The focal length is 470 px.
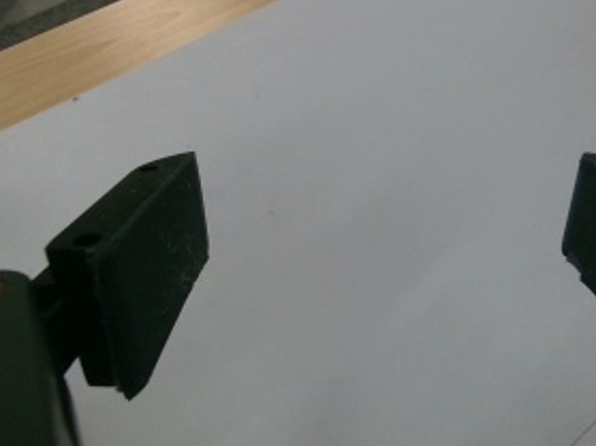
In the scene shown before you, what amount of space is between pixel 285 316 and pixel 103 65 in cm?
23.7

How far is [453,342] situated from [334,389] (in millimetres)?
55

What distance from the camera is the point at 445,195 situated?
0.231 m

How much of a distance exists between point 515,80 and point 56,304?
267 millimetres

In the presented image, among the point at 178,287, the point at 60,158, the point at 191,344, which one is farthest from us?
the point at 60,158

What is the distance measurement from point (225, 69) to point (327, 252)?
0.142 meters

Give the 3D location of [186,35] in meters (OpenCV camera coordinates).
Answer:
(-0.079, -0.136, 0.346)

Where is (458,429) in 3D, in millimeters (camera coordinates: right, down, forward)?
(65, 84, 180)

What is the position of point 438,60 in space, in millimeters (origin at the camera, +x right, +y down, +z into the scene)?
(87, -100, 275)

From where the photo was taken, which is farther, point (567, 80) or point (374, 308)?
point (567, 80)

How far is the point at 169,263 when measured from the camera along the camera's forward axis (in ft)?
0.299

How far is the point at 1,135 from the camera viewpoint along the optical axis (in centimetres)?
28.9

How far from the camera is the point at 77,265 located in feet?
0.240

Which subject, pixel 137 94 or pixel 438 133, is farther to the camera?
pixel 137 94

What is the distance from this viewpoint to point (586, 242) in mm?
89

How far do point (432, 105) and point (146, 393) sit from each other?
206mm

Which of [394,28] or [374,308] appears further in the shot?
[394,28]

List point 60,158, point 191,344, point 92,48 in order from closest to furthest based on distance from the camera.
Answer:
1. point 191,344
2. point 60,158
3. point 92,48

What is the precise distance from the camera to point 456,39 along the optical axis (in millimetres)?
282

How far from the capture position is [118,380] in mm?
80

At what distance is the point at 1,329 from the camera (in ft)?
0.213

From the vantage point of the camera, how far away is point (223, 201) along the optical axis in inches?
9.71
